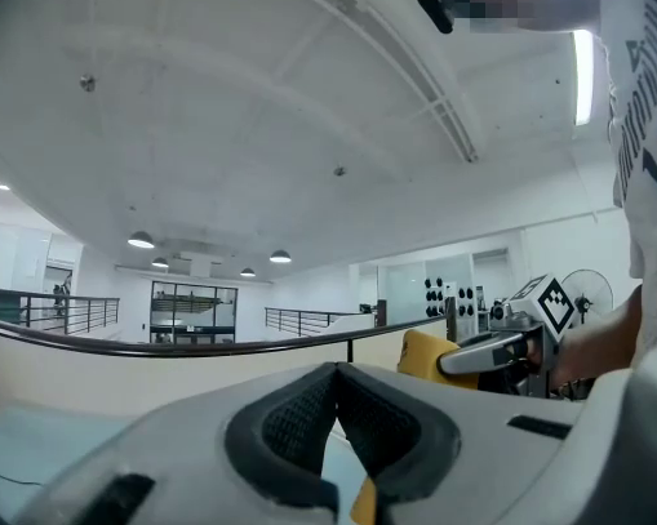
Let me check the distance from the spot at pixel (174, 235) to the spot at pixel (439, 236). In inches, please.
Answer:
Roughly 271.4 in.
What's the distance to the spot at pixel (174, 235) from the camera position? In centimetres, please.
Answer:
Roughly 503.3 cm.
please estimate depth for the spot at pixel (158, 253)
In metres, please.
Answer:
Roughly 5.153 m.
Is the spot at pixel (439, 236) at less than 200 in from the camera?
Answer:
Yes.
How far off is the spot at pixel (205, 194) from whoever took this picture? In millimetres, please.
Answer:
Roughly 3673 mm.
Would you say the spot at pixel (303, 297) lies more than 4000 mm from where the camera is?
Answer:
Yes.
